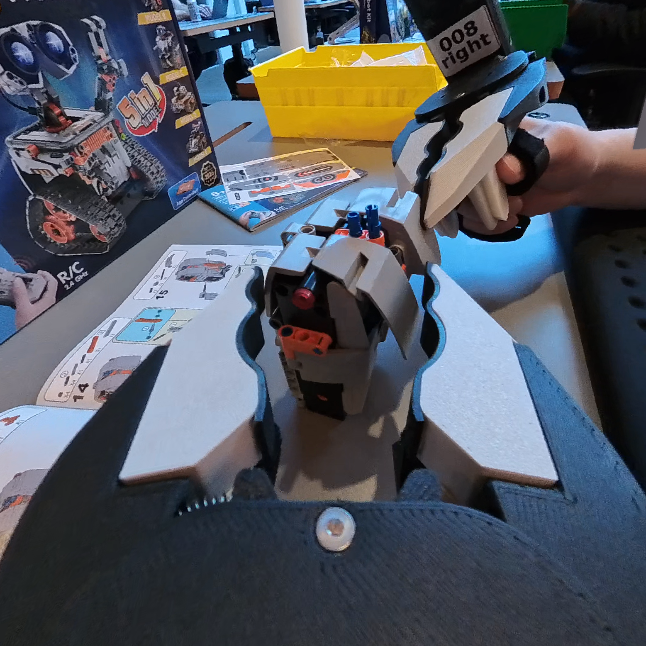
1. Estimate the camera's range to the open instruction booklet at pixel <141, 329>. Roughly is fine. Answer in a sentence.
The z-distance from the camera to the open instruction booklet at pixel <141, 329> is 11 inches.
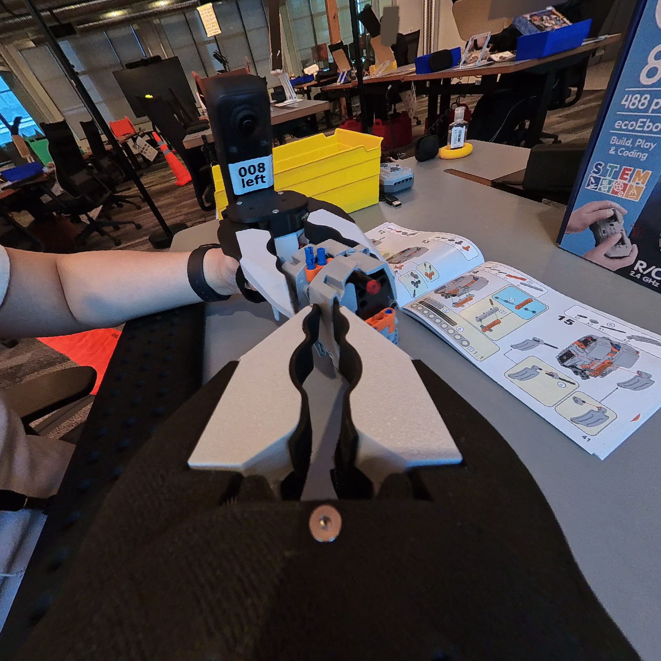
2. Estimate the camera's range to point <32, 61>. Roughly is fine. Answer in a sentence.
The z-distance from the camera to point <32, 61> is 188 inches.
